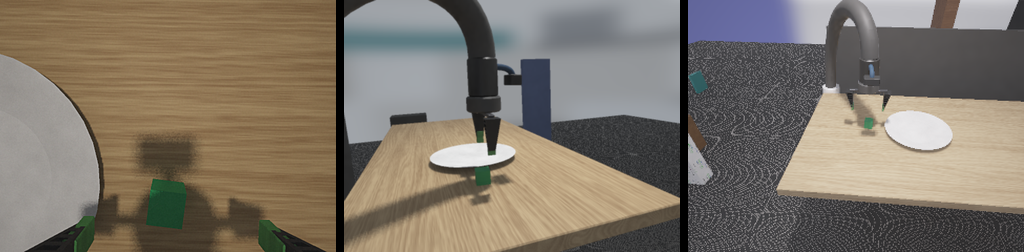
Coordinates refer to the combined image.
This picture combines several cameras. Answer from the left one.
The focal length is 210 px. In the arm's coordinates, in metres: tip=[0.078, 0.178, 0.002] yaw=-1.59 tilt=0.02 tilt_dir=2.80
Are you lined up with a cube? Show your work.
Cube: pixel (166, 204)
Going straight down, the gripper lands at: (174, 199)
Error right in the picture ≈ -0.006 m
Error up in the picture ≈ -0.005 m
Picture right, in the arm's axes = (cos(yaw), sin(yaw)) = (cos(-1.59), sin(-1.59)) = (-0.019, -1.000)
Picture up, in the arm's axes = (-sin(yaw), cos(yaw)) = (1.000, -0.019)
Move = error right · picture right + error up · picture up = -0.006 · (-0.019, -1.000) + (-0.005) · (1.000, -0.019) = (-0.005, 0.006) m
New position = tip + move = (0.078, 0.178) + (-0.005, 0.006) = (0.073, 0.184) m
Length of the move = √((-0.005)² + 0.006²) = 0.008 m
Lined up (within 0.02 m)? 0.008 < 0.02, so yes
